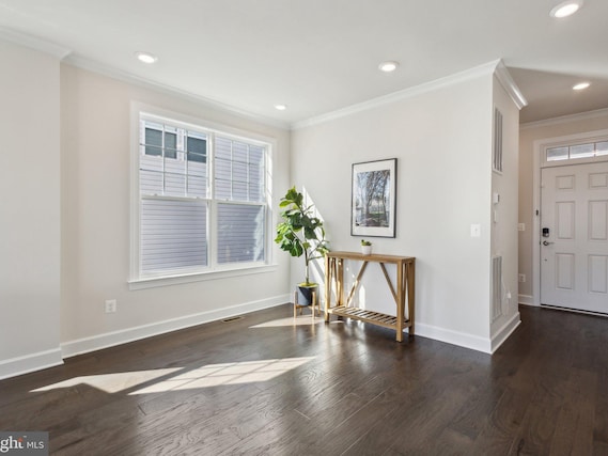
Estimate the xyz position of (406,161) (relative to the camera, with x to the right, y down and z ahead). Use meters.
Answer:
(1.11, -0.72, 3.49)

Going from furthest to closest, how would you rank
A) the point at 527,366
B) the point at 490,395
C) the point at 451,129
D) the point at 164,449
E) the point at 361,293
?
the point at 361,293, the point at 451,129, the point at 527,366, the point at 490,395, the point at 164,449

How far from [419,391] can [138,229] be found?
2922 mm

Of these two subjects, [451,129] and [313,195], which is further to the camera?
[313,195]

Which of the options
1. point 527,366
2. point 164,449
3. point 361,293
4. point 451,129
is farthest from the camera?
point 361,293

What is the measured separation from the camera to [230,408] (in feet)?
6.81

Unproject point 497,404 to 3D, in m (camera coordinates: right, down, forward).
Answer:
(1.26, 1.14, 2.07)

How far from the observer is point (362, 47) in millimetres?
2621

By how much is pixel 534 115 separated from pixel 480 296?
278 centimetres

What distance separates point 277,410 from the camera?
2.03 m

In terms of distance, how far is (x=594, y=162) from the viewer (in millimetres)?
4017

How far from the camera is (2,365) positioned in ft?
8.25

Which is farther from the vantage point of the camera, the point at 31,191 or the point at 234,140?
the point at 234,140

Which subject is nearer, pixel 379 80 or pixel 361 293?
pixel 379 80

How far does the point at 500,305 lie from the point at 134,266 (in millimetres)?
3692

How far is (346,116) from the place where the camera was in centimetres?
407

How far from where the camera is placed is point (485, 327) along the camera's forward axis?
291cm

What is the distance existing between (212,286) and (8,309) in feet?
5.87

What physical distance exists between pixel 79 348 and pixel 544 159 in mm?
5851

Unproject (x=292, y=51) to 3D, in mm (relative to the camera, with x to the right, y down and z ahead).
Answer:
(-93, -1469, 2726)

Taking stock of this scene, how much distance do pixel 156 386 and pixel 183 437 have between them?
2.28ft

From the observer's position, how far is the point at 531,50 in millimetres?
2570

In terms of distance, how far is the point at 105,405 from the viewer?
6.96ft
